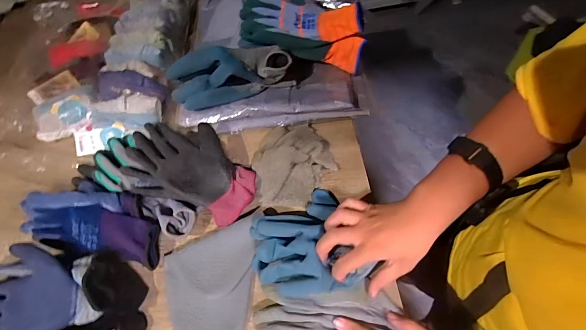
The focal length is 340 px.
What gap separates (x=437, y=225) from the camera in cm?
40.1

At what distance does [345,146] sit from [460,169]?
0.650ft

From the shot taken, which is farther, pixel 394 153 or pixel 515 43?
pixel 515 43

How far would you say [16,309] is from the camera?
16.89 inches

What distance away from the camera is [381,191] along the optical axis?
1.532 m

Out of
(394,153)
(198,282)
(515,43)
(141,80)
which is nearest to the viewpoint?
(198,282)

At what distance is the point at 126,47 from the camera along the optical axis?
670 mm

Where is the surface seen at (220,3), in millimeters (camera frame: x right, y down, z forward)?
(-159, -356, 745)

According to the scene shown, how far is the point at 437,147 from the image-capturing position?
5.487ft

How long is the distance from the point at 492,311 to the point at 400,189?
3.723ft

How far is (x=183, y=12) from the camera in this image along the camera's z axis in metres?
0.740

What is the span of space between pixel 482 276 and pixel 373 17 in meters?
2.072

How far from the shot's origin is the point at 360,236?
16.25 inches

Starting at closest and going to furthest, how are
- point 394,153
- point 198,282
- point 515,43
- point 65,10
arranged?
point 198,282, point 65,10, point 394,153, point 515,43

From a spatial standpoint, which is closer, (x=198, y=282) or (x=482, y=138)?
(x=482, y=138)

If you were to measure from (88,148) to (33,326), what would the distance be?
29.6 centimetres

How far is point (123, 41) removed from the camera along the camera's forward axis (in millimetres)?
675

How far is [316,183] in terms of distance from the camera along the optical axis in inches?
21.10

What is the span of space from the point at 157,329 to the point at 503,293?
0.444m

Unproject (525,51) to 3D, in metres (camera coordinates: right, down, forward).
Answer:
(1.183, -0.577, 1.717)

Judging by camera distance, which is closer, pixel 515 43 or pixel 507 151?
pixel 507 151

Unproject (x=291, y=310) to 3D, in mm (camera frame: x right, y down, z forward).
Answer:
(-2, 184, 427)

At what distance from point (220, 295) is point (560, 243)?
381 millimetres
